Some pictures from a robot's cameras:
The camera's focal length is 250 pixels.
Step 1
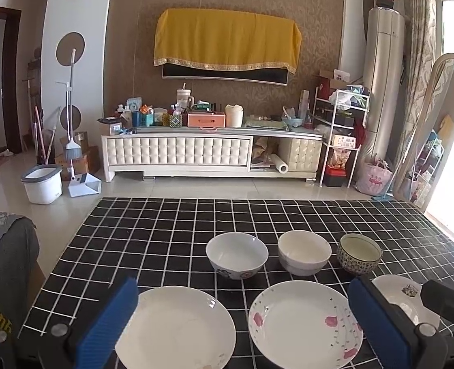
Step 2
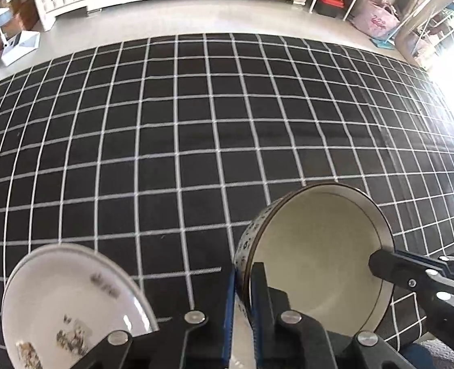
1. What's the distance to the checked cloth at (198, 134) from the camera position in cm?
29.0
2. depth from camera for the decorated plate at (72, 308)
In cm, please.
18.0
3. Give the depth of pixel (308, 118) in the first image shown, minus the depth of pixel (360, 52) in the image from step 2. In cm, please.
167.0
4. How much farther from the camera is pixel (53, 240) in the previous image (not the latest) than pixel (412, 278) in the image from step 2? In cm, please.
104.5
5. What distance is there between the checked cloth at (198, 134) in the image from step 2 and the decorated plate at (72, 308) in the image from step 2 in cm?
23.4
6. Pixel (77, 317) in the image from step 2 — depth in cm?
17.9
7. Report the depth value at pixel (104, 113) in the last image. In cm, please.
29.1
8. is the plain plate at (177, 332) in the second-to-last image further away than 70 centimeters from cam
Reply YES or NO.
NO
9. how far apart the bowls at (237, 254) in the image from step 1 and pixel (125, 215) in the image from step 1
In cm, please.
34.0
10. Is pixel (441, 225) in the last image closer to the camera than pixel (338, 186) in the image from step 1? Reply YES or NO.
YES
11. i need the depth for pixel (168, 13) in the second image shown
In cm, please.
113.0
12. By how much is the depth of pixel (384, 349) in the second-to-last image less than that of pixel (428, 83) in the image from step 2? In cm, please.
39.2
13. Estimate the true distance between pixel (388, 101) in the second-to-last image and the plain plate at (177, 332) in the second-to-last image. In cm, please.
225.6
